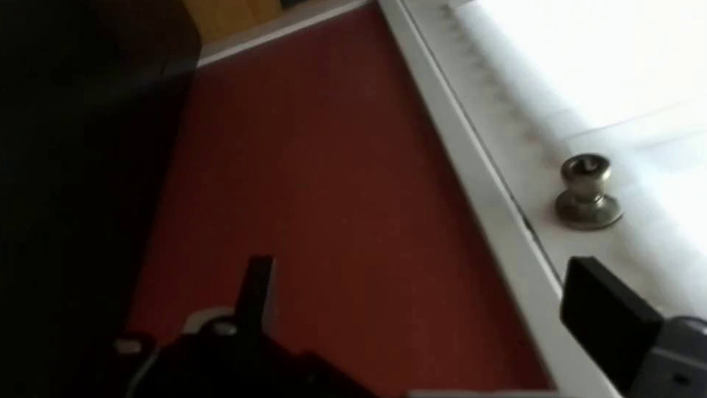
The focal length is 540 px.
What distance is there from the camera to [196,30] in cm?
118.8

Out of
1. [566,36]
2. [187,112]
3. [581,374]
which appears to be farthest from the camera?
[187,112]

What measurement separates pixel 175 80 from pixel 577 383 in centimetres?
85.9

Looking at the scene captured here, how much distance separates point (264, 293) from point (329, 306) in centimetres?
42.8

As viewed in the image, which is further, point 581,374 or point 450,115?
point 450,115

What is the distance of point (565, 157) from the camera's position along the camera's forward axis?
1.971 ft

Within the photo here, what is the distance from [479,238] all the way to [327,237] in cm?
17.5

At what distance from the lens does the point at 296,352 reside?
519mm

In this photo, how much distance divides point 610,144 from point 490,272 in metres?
0.208

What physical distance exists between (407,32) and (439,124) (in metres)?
0.282

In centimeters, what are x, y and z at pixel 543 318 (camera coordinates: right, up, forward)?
(16.0, -10.1, 46.1)

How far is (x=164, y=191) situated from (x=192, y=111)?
0.229m

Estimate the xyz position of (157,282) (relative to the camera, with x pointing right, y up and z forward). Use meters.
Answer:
(-0.248, -0.105, 0.662)

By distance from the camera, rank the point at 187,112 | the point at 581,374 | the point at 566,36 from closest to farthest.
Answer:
the point at 581,374, the point at 566,36, the point at 187,112

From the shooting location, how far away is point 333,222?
646 millimetres

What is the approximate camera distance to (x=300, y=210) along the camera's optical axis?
0.679 metres

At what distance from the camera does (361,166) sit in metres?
0.710

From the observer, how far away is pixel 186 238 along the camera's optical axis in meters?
0.710

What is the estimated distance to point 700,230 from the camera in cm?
49.1

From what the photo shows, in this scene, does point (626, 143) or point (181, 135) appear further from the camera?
point (181, 135)

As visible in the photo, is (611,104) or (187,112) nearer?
(611,104)

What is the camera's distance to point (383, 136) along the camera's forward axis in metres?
0.745

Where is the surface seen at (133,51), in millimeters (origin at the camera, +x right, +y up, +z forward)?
(-366, 245, 879)
